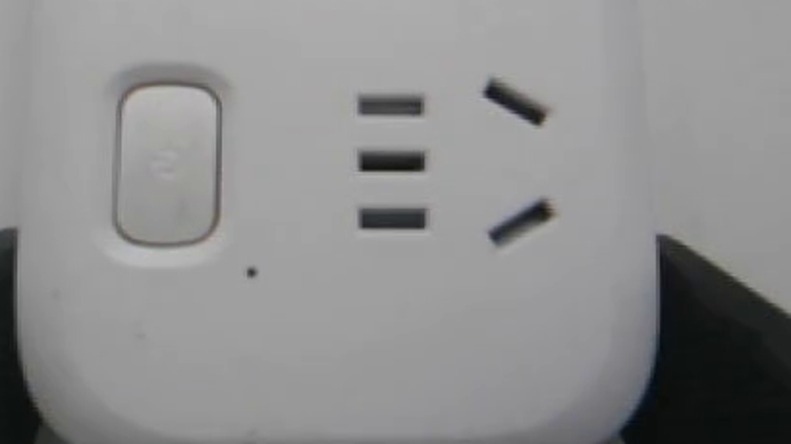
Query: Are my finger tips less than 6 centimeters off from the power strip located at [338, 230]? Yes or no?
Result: yes
